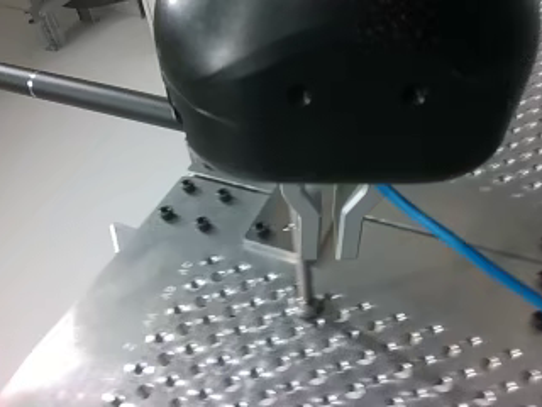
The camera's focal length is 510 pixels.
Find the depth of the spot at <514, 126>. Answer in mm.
~401 mm.
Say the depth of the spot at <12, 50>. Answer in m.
~2.060 m.
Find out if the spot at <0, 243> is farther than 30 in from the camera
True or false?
True.
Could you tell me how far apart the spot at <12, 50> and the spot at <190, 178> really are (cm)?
~200.5 cm.
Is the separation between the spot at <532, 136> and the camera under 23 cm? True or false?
False.
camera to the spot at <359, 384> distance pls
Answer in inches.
~10.1 in.
